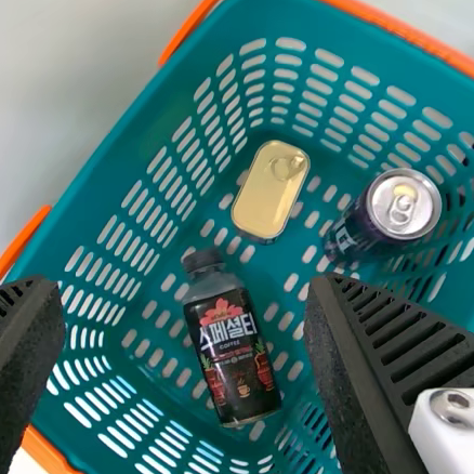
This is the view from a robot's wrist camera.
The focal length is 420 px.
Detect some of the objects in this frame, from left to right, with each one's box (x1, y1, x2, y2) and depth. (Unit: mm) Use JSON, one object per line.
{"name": "dark soda can", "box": [183, 249, 281, 426], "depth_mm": 379}
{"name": "gold sardine can", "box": [232, 140, 310, 243], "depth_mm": 424}
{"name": "dark soda can", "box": [322, 169, 442, 262], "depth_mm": 313}

